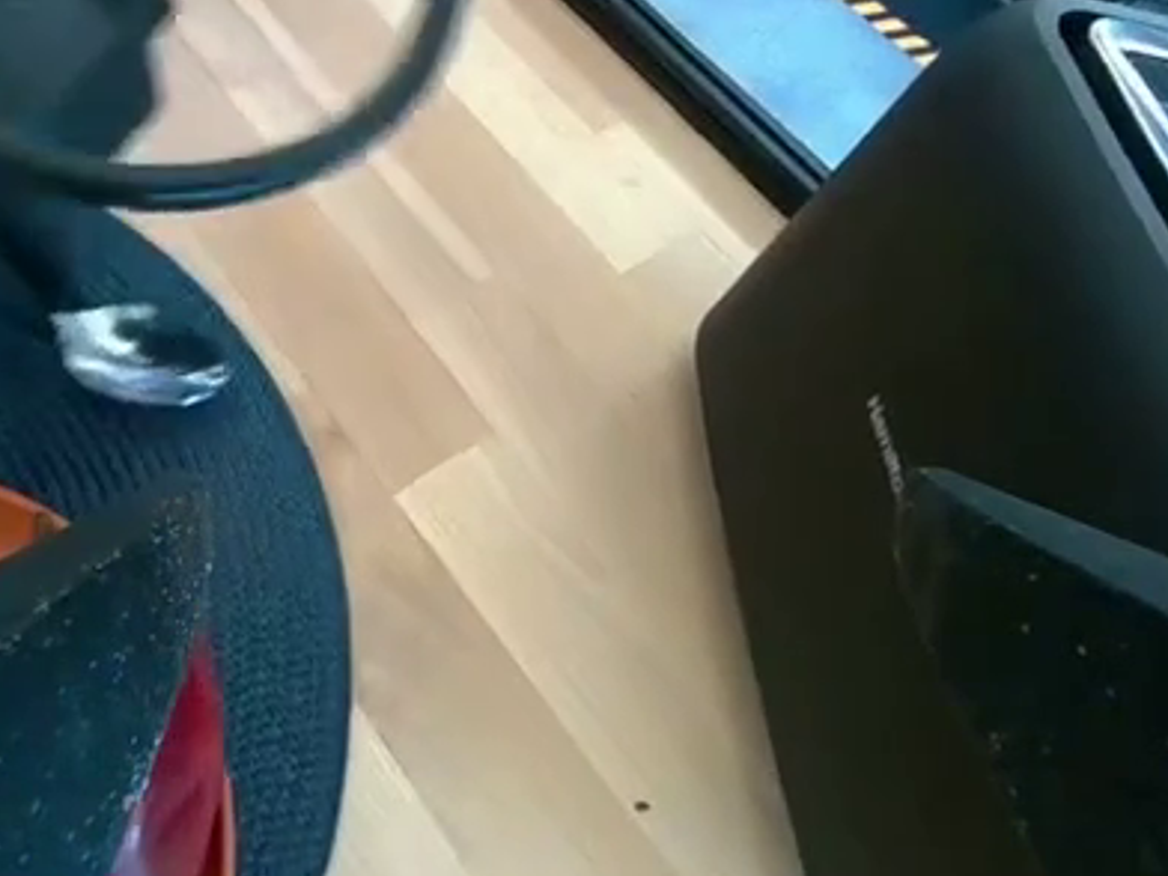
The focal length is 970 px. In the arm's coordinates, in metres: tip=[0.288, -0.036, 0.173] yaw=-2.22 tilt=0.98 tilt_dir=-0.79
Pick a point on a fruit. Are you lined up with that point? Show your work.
Fruit: at (180, 779)
Spot straight below the gripper: (355, 818)
Error right in the image ≈ -0.043 m
Error up in the image ≈ -0.004 m
Image right, in the arm's axes = (cos(yaw), sin(yaw)) = (cos(-2.22), sin(-2.22)) = (-0.605, -0.797)
Image up, in the arm's axes = (-sin(yaw), cos(yaw)) = (0.797, -0.605)
Move = error right * image right + error up * image up = -0.043 * (-0.605, -0.797) + (-0.004) * (0.797, -0.605) = (0.023, 0.037) m
Goal = tip + move = (0.288, -0.036) + (0.023, 0.037) = (0.311, 0.001) m
Length of the move = sqrt(0.023^2 + 0.037^2) = 0.044 m
Lined up (within 0.02 m)? 0.044 >= 0.02, so no
